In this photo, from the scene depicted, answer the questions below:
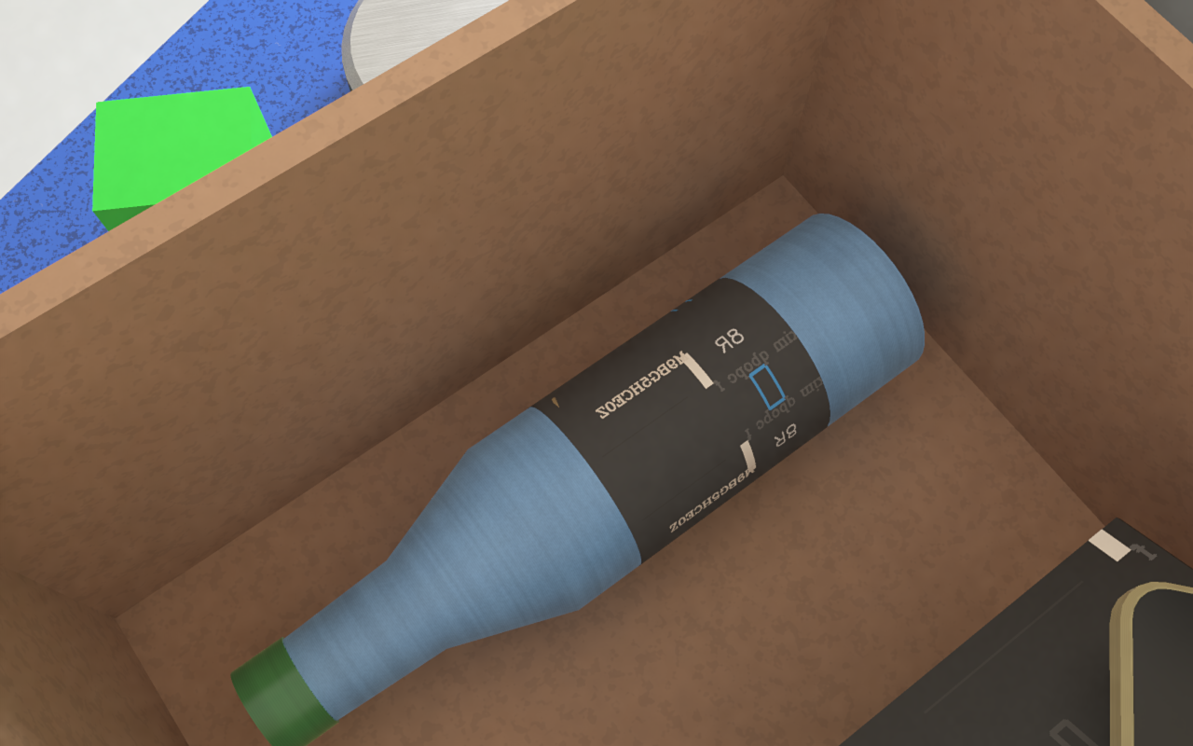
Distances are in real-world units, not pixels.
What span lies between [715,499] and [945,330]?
0.372 feet

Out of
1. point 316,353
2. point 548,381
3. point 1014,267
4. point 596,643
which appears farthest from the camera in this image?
point 548,381

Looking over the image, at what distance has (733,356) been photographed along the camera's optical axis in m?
0.347

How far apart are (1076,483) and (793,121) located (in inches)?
6.15

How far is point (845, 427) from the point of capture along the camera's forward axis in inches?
15.85

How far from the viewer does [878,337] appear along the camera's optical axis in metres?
0.359

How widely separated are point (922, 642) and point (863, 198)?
0.493 ft

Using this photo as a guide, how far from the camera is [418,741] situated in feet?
1.189

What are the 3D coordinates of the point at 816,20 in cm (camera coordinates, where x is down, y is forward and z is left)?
(-10.7, 35.1, -6.7)

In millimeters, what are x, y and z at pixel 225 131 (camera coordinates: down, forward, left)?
(-74, 354, 113)

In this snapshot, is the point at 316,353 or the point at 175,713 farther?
the point at 175,713

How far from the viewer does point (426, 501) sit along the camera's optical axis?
0.391 meters

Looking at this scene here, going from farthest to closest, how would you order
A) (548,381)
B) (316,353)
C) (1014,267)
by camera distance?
(548,381)
(1014,267)
(316,353)

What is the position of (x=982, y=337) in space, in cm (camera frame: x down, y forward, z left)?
(-1.2, 38.7, -12.9)

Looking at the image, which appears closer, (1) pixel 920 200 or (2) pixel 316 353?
(2) pixel 316 353

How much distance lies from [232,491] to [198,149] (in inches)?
4.12

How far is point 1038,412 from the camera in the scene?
38.5cm

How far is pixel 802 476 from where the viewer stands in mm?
396

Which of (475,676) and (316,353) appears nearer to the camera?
(316,353)

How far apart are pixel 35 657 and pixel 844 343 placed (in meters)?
0.238

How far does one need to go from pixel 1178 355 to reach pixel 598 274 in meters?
0.183

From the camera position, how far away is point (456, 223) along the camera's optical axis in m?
0.310

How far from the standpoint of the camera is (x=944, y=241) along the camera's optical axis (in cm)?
37.4
